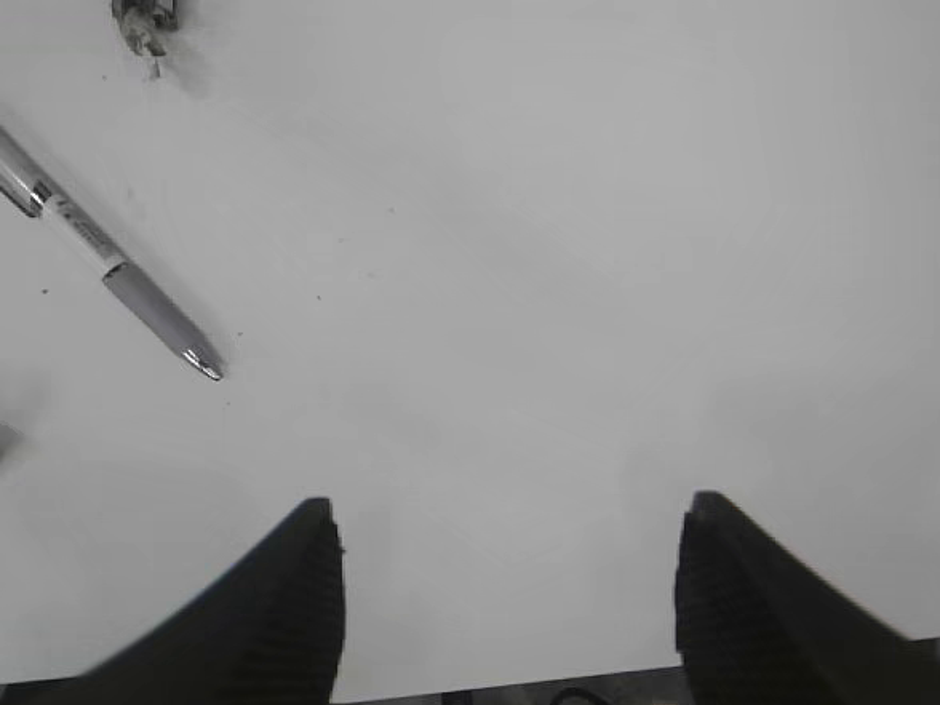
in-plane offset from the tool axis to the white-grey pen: 17.3 cm to the left, then 1.0 cm up
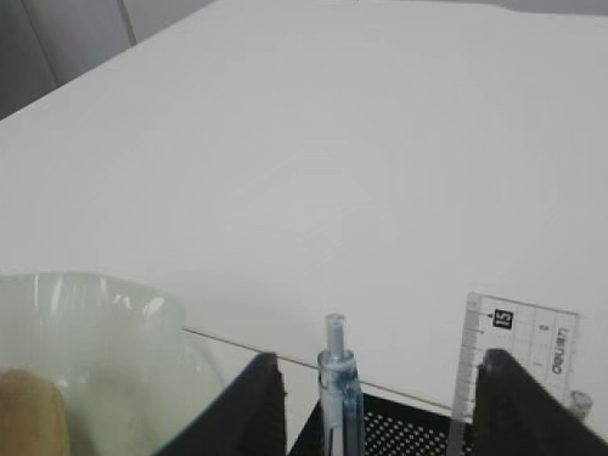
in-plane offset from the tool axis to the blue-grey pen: 1.0 cm to the left, then 3.8 cm down
